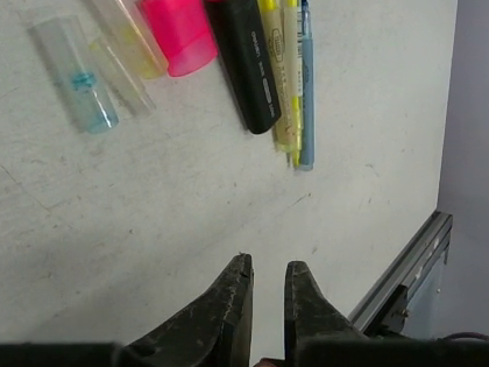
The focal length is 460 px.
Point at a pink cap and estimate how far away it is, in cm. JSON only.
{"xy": [174, 9], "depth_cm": 17.6}
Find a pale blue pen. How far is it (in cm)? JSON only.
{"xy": [309, 73], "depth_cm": 27.3}
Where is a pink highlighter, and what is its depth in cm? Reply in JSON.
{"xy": [231, 1], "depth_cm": 19.8}
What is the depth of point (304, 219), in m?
0.327
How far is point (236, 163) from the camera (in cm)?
25.0
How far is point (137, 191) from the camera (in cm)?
19.7
